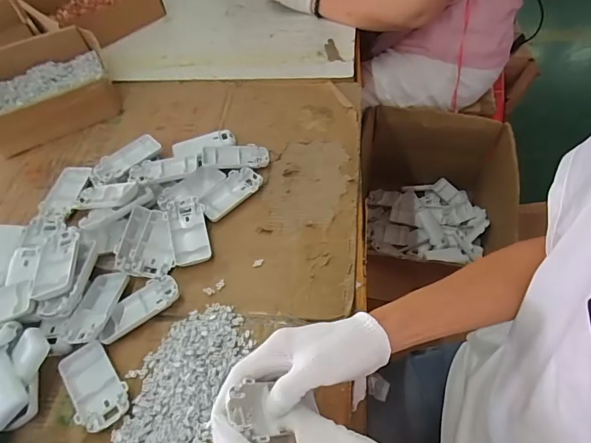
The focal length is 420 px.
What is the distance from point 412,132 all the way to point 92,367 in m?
0.72

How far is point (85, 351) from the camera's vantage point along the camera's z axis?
48.2 cm

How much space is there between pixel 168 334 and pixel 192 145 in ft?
0.95

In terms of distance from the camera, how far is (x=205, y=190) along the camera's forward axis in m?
0.61

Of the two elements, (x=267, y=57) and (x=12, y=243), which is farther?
(x=267, y=57)

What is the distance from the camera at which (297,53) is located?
2.550 feet

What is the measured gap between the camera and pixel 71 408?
0.46m

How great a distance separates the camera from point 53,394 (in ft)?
1.55

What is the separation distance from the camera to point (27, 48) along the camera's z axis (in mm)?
774

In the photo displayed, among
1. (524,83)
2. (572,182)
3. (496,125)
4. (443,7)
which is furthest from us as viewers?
(524,83)

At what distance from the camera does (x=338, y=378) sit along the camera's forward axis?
34.3 cm

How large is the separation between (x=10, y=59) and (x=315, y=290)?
67.8 centimetres

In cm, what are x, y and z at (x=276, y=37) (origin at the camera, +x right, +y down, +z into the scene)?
(-3.2, -35.0, 81.0)

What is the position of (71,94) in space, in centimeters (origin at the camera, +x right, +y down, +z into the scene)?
(-33.4, -19.2, 68.1)

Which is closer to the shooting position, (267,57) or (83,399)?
(83,399)

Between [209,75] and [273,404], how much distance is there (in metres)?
0.60

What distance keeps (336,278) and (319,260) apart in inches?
1.33

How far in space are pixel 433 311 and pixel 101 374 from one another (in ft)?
1.15

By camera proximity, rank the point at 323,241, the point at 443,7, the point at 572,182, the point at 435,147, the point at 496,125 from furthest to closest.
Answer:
the point at 435,147
the point at 496,125
the point at 443,7
the point at 323,241
the point at 572,182

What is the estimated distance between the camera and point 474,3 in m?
0.73

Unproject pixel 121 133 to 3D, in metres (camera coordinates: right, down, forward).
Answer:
(-0.270, -0.138, 0.703)

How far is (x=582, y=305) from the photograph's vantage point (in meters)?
0.29

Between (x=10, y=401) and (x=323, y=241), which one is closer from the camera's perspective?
(x=10, y=401)
